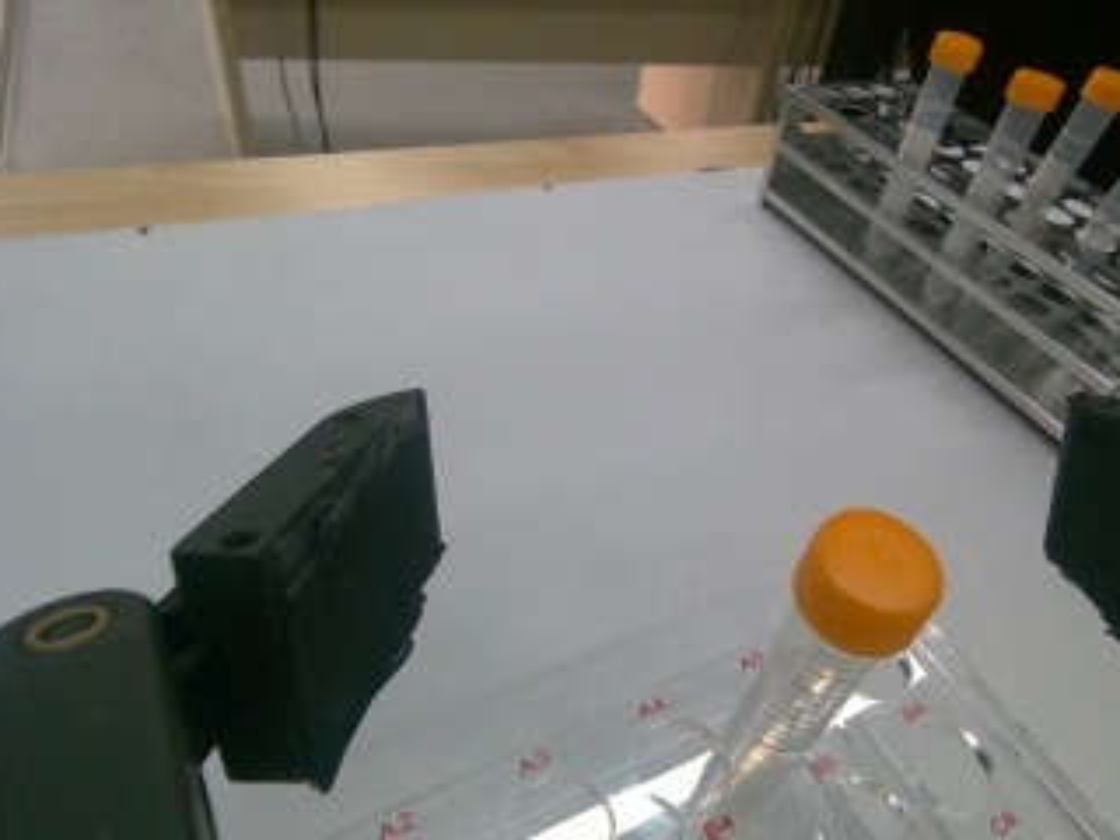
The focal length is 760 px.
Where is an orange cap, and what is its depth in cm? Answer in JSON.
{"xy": [869, 575], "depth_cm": 11.3}
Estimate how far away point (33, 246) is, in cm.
31.8
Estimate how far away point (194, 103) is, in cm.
190.9
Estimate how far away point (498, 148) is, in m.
0.51
